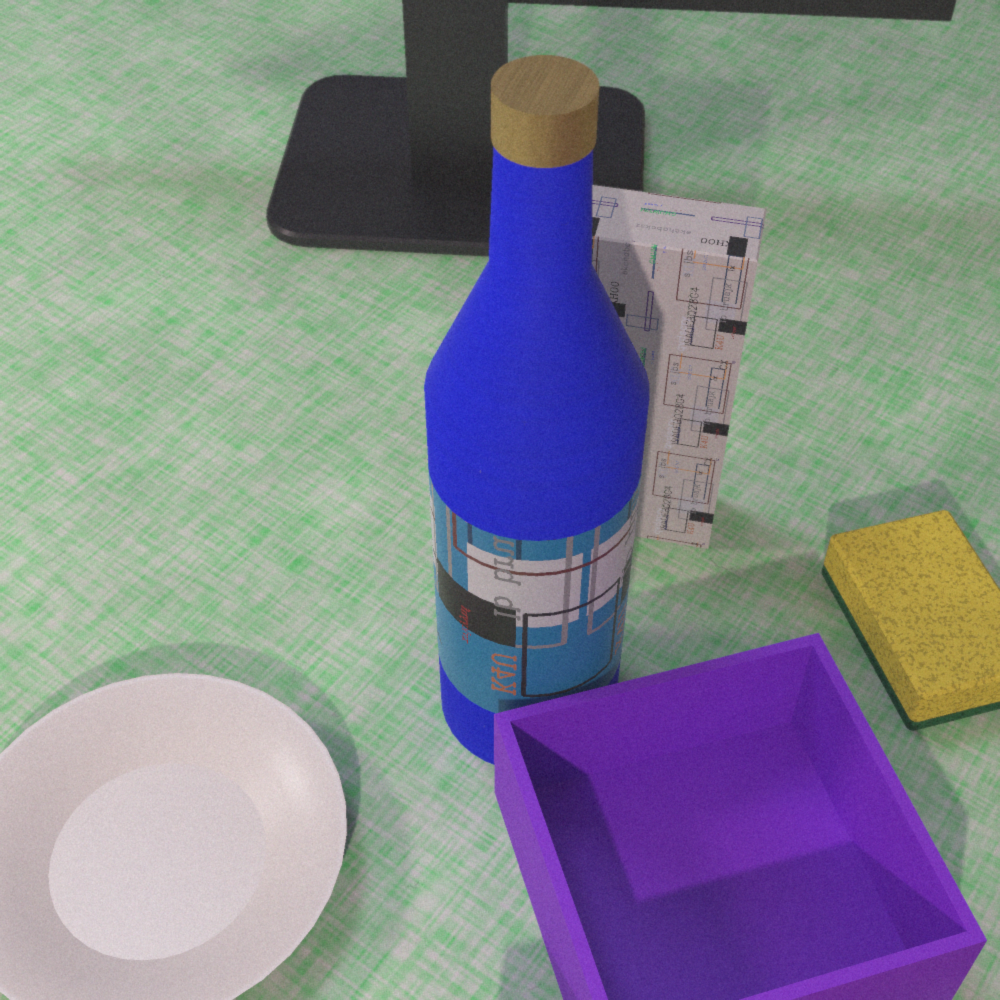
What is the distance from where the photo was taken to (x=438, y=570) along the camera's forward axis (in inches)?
20.85

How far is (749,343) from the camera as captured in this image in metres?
0.767

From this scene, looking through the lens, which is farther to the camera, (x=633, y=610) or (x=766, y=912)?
(x=633, y=610)

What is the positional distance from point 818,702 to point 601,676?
0.089 metres

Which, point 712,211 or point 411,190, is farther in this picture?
point 411,190

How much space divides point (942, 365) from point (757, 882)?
0.327m

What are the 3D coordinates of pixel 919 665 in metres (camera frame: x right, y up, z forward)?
(0.176, -0.069, 0.594)

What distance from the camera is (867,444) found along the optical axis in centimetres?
71.7

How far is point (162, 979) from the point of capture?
0.523 meters

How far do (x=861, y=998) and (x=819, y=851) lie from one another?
0.271 ft

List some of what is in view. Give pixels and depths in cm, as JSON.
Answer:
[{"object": "plate", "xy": [163, 842], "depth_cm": 56.6}, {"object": "bin", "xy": [727, 840], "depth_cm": 56.8}]

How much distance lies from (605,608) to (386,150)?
0.440 meters

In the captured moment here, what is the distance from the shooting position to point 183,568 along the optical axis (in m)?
0.664

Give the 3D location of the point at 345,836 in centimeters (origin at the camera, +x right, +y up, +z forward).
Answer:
(-6.0, -13.0, 54.9)

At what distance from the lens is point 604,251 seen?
55.4 cm

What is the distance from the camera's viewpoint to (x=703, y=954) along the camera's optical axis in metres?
0.536

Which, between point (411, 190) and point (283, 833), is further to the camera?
point (411, 190)

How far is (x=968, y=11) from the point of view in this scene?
3.266 ft
